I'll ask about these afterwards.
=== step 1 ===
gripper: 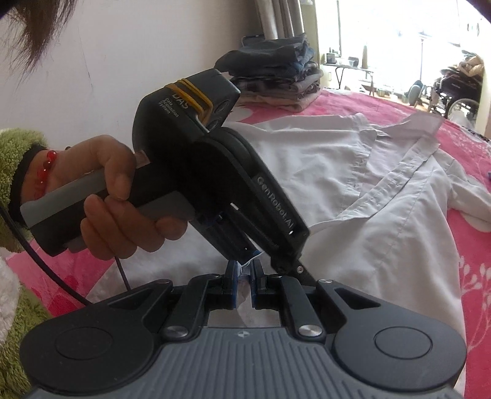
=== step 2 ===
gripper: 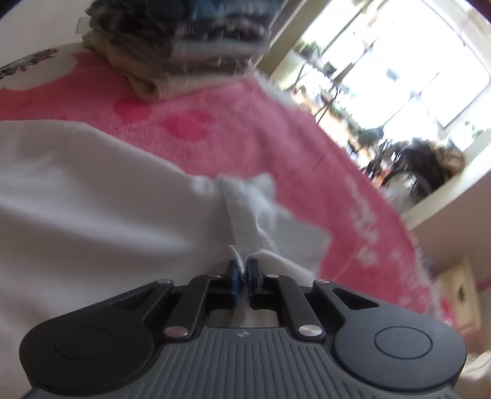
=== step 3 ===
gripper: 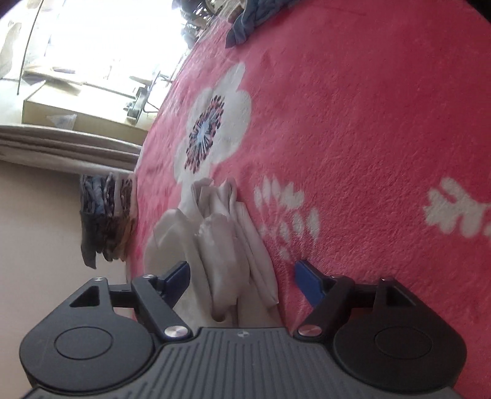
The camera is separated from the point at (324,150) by 152 mm.
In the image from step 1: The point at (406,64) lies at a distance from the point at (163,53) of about 2656 mm.
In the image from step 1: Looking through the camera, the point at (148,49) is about 927 mm away.
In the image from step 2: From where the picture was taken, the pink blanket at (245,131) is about 276 mm away.
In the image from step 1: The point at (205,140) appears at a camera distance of 125 mm.
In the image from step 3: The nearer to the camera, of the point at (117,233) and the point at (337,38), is the point at (337,38).
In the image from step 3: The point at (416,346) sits 40 mm from the camera.
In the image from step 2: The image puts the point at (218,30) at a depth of 211 mm.
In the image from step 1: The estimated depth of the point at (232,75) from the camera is 596 mm.
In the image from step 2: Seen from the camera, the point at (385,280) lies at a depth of 268 mm.
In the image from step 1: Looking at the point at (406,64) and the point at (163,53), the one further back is the point at (406,64).
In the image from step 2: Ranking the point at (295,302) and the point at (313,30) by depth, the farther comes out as the point at (313,30).
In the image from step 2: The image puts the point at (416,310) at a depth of 283 mm.
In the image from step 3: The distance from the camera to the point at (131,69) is 2410 mm.
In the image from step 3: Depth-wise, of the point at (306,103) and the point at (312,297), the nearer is the point at (312,297).
